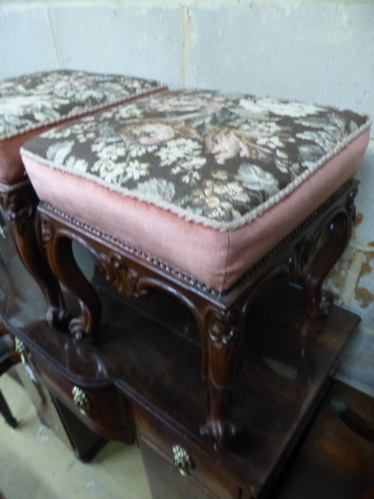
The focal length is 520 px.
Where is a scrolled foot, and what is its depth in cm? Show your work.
Position in the image: (220, 432)
Endpoints: (200, 431), (240, 432)
Span in pixels = sqrt((240 - 200)^2 + (432 - 431)^2) = 40 px
True span: about 6.9 cm
Depth = focal length * true span / span in pixels = 520 * 6.9 / 40 = 89.7 cm
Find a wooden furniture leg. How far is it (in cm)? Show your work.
Position in the image: (328, 256)
Endpoints: (308, 315), (356, 186)
Span in pixels = sqrt((356 - 308)^2 + (315 - 186)^2) = 138 px
True span: about 29.5 cm
Depth = focal length * true span / span in pixels = 520 * 29.5 / 138 = 111.2 cm
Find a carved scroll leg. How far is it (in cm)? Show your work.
Position in the image: (221, 380)
Endpoints: (220, 447), (223, 314)
Span in pixels = sqrt((223 - 220)^2 + (447 - 314)^2) = 133 px
True span: about 20.8 cm
Depth = focal length * true span / span in pixels = 520 * 20.8 / 133 = 81.3 cm
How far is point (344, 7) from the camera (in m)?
1.005
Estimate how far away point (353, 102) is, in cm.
107.7
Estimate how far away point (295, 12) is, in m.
1.068
